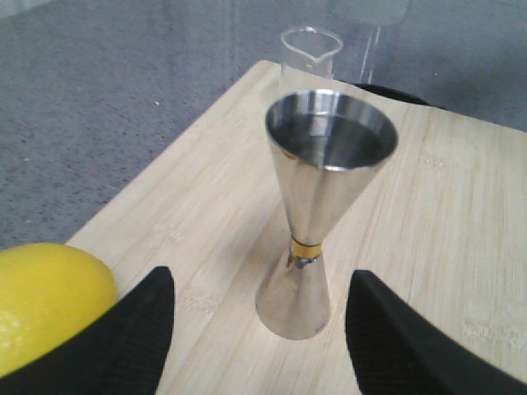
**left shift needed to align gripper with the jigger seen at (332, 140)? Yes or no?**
no

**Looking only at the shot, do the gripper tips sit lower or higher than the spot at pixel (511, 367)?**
higher

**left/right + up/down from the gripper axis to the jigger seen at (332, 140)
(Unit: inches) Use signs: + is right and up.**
1.1, 1.2

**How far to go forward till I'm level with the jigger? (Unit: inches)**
2.3

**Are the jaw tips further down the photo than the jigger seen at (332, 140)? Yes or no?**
yes

